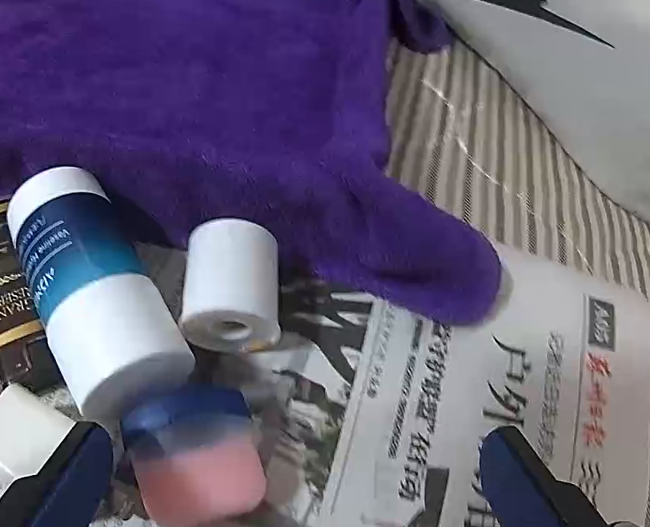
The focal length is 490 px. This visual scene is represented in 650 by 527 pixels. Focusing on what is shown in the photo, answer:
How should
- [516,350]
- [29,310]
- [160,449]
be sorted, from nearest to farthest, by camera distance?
[160,449], [29,310], [516,350]

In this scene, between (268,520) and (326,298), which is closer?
(268,520)

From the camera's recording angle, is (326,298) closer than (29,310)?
No

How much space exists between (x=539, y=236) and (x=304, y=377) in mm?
122

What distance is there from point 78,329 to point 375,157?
0.324 ft

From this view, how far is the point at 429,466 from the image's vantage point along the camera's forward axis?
0.14 metres

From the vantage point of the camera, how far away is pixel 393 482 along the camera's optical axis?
13.3cm

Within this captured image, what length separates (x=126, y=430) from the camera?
11.6 cm

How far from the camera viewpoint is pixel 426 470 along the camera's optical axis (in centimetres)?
13.6

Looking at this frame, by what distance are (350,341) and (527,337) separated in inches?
2.51

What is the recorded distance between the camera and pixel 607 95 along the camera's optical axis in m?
0.20

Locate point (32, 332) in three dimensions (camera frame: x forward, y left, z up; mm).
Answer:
(132, 90, -20)

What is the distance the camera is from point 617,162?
211 millimetres

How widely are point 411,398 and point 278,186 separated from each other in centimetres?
7.7

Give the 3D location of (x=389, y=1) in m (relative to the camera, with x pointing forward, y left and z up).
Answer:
(0.233, -0.035, 0.138)

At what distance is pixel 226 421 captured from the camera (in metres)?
0.12

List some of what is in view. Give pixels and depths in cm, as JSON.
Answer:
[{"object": "white-and-blue bottle", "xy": [94, 279], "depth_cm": 11.9}, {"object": "newspaper", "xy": [447, 470], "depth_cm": 13.6}, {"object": "grey Nike bag", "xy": [646, 53], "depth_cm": 17.0}, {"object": "dark box", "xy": [6, 302], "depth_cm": 13.5}, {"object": "white paper roll", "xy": [229, 279], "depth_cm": 13.4}, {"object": "white charger", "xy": [20, 432], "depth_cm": 10.0}]

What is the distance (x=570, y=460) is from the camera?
0.14 meters
